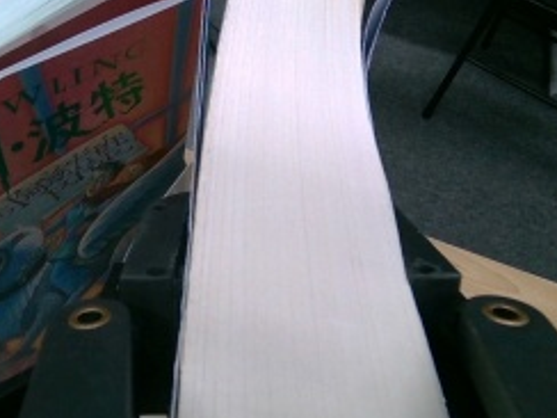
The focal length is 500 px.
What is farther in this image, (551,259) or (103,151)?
(551,259)

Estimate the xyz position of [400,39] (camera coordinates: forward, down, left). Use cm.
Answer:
(164.3, -55.0, -39.2)

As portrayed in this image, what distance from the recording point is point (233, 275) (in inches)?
3.01

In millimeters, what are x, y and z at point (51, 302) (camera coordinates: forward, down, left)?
(250, 49, 119)

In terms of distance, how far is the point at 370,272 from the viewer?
0.078 meters

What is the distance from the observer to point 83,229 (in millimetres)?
241

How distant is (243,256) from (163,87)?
0.151 meters

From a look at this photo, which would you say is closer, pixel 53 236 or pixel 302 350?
pixel 302 350

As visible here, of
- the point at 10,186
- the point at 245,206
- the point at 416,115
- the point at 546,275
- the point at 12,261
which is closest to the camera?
the point at 245,206

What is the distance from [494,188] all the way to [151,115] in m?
1.293

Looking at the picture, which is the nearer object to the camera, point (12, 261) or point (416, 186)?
point (12, 261)

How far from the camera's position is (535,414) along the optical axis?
5.5 centimetres

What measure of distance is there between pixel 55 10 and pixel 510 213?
1.334 meters

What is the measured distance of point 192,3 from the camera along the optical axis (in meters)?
0.182

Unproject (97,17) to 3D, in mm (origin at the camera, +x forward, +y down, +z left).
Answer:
(169, -68, 64)

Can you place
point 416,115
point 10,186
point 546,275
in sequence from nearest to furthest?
point 10,186, point 546,275, point 416,115

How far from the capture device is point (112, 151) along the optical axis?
21.8cm

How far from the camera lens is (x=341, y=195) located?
8.7cm

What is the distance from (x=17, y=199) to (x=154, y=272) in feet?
0.462

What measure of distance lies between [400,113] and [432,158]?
17.3 cm

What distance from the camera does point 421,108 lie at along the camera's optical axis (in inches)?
58.20

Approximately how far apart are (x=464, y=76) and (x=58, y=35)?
1.611m

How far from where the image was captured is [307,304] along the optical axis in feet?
0.244
